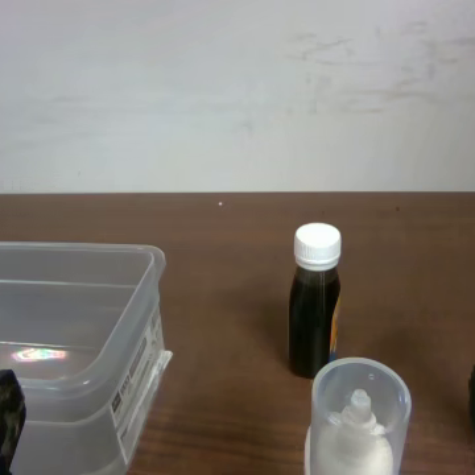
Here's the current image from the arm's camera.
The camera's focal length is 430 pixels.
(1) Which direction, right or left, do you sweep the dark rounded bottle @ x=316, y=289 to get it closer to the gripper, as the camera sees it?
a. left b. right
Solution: a. left
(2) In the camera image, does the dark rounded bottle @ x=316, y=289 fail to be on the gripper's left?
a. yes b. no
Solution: a. yes
